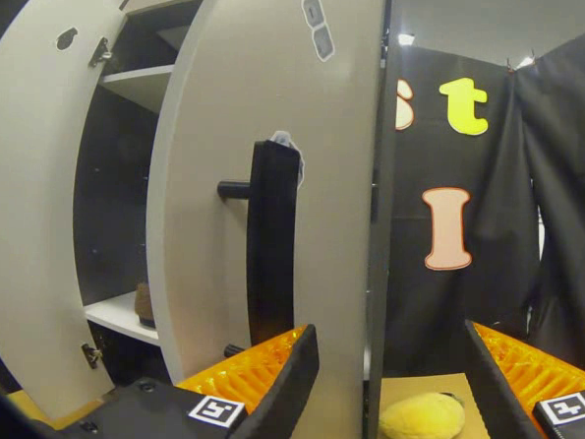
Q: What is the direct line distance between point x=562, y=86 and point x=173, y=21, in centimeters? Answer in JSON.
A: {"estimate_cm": 115.3}
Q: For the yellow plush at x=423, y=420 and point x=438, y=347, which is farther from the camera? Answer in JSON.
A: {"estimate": "point x=438, y=347"}
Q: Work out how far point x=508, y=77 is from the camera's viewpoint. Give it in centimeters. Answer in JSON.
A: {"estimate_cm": 95.4}
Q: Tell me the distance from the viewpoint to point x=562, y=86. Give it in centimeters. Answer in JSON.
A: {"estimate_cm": 65.1}
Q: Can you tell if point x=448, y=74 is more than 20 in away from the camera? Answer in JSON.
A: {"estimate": true}
